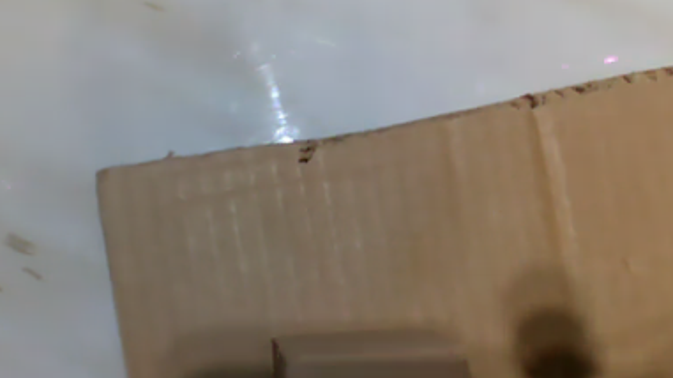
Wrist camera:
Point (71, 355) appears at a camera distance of 10.3 inches.
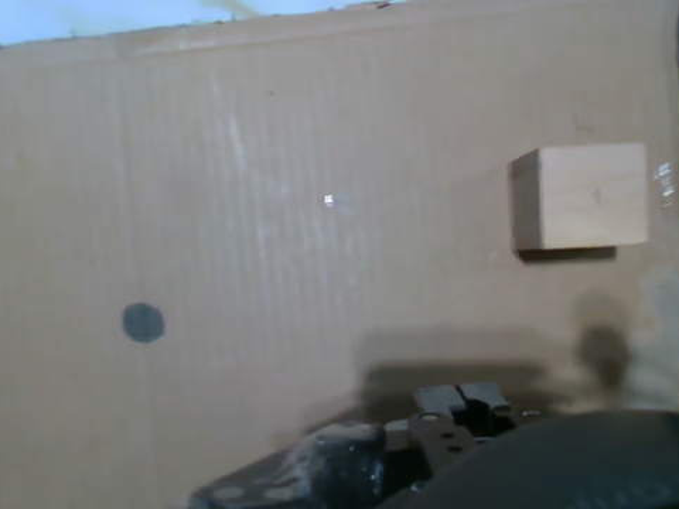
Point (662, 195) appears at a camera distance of 13.9 inches.
